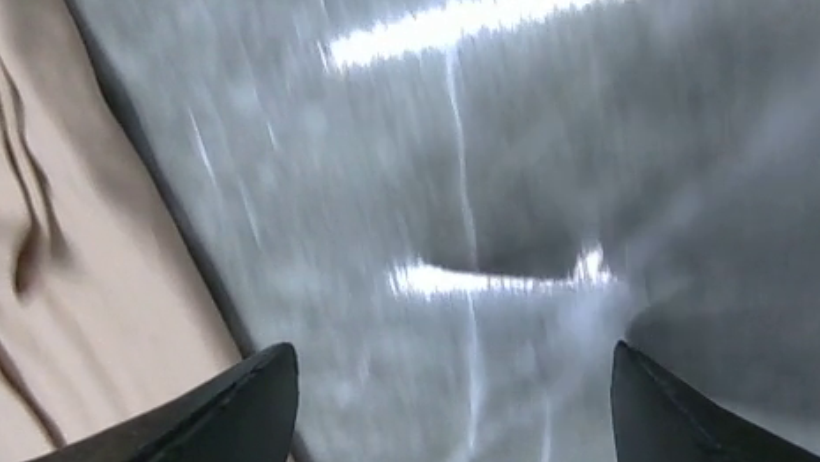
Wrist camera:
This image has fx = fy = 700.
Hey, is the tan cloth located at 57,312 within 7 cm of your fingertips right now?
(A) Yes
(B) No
B
